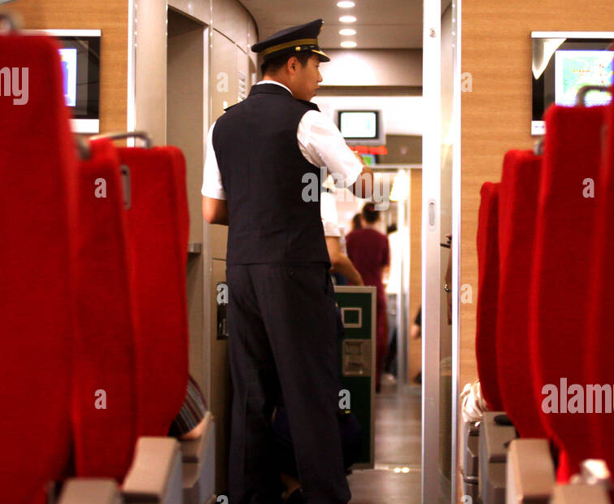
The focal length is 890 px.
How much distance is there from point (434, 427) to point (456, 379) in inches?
9.1

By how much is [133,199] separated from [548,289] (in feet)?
2.78

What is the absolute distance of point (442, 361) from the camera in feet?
12.6

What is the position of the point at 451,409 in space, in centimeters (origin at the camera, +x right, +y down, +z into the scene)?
(62, 67, 382)

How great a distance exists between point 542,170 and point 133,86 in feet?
8.76

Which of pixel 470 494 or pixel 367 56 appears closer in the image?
pixel 470 494

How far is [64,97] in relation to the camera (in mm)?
1126

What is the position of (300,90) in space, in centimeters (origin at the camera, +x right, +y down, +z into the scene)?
(-3, -69, 380)

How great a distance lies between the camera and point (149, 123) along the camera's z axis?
13.5 ft

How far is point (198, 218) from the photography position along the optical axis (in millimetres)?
4859

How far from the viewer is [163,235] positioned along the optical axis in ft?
6.11

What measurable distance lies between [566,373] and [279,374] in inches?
85.2

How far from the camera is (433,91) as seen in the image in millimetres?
3811

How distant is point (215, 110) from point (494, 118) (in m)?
1.90

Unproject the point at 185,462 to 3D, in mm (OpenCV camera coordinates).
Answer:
(-263, 453, 1956)

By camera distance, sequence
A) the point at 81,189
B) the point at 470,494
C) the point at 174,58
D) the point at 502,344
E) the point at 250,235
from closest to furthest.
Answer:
the point at 81,189
the point at 502,344
the point at 470,494
the point at 250,235
the point at 174,58

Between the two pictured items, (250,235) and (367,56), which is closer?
(250,235)

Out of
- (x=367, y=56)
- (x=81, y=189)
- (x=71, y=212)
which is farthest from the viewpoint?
(x=367, y=56)

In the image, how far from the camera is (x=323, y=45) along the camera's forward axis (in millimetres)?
7385

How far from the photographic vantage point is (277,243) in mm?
3540

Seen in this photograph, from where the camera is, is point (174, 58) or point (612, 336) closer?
point (612, 336)

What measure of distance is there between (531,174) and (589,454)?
1.73ft

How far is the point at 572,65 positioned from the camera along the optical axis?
3.83m
